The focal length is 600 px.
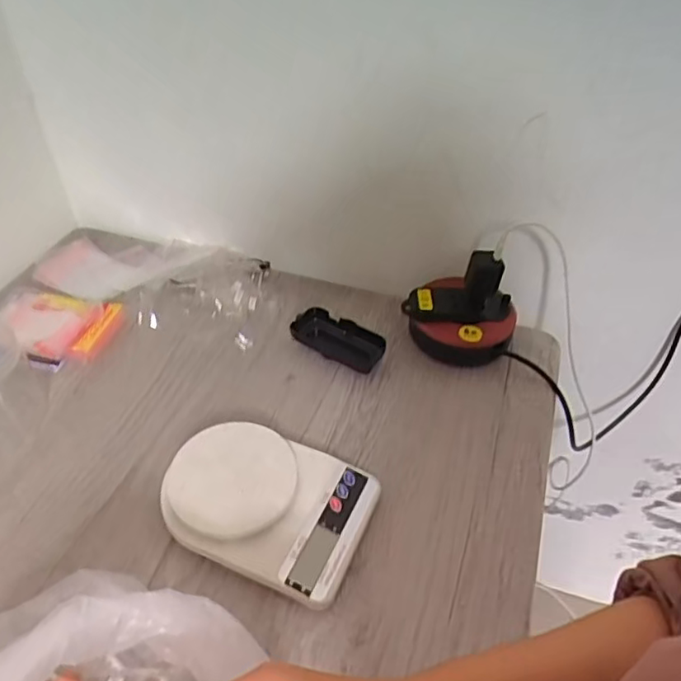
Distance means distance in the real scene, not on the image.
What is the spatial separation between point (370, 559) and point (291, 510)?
3.11 inches

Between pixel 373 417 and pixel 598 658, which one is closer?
pixel 598 658

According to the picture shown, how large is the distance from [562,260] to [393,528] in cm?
35.7

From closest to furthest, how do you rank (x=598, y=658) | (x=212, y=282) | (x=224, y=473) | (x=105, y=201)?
1. (x=598, y=658)
2. (x=224, y=473)
3. (x=212, y=282)
4. (x=105, y=201)

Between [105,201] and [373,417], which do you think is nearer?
[373,417]

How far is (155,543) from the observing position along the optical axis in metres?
0.52

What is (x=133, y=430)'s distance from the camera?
1.968 ft

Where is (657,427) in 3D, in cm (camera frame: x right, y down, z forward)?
(42.2, 11.6, 79.8)

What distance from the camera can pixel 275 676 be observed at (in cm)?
30.1

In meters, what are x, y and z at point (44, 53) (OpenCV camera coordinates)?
(-0.350, -0.339, 0.707)

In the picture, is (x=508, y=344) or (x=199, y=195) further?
(x=199, y=195)

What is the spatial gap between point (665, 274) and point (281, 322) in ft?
1.48

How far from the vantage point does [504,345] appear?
25.95 inches

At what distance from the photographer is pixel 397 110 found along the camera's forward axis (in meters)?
0.46

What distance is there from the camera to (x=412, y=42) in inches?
13.14

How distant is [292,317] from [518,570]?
1.235 feet

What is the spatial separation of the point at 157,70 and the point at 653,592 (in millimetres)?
650

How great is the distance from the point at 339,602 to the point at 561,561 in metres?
0.76

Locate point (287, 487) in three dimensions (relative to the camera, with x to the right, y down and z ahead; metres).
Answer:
(-0.048, 0.132, 0.536)

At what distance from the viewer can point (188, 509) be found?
0.50 metres

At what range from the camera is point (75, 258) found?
79.2 centimetres

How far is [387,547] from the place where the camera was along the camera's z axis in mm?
515

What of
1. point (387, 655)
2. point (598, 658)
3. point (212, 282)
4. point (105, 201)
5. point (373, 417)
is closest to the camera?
point (598, 658)
